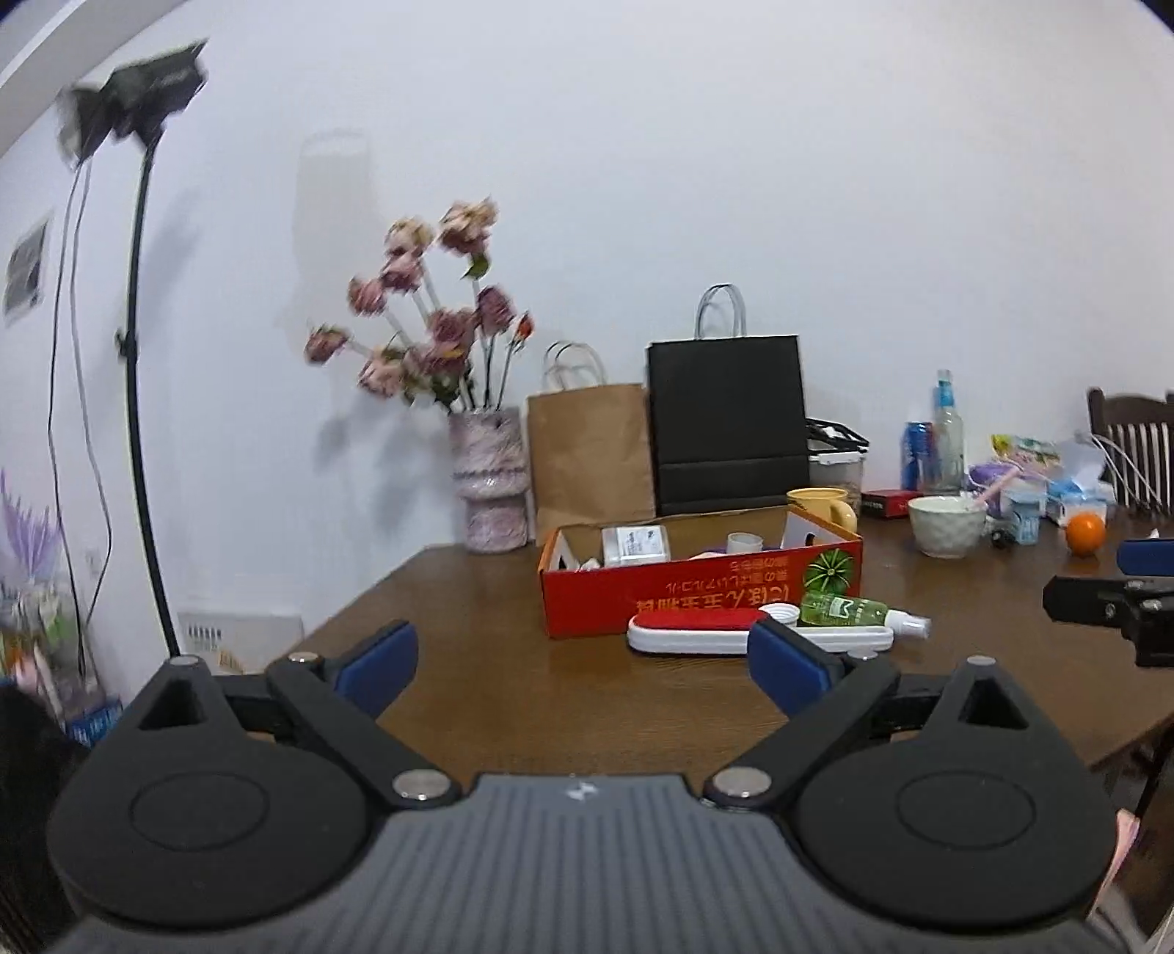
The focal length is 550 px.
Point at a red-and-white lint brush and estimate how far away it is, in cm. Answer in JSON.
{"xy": [705, 633], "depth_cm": 44.7}
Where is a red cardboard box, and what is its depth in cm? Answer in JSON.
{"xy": [698, 588], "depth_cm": 51.8}
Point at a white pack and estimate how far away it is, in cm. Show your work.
Position in the image: (635, 545)
Endpoints: (602, 548), (667, 542)
Size in pixels = √((667 − 602)² + (548 − 542)²) = 65 px
Actual size ≈ 8.4 cm
Distance = focal length × actual size ÷ size in pixels = 550 × 8.4 ÷ 65 = 71.1 cm
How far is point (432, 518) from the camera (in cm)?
104.1
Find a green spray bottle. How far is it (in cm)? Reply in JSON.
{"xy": [852, 611], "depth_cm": 44.9}
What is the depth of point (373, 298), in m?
0.795
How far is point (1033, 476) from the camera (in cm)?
67.2
